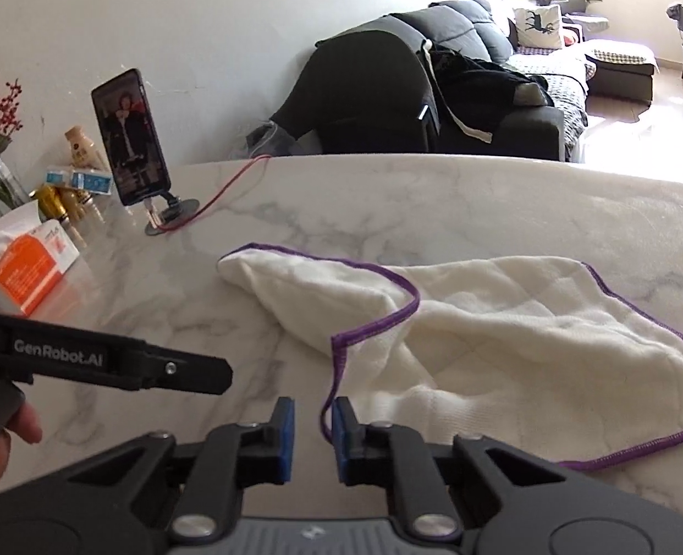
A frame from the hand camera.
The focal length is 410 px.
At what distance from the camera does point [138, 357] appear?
0.136 m
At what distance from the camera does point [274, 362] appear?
0.248 m
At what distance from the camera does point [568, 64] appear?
1.387 m
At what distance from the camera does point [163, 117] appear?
0.912 m
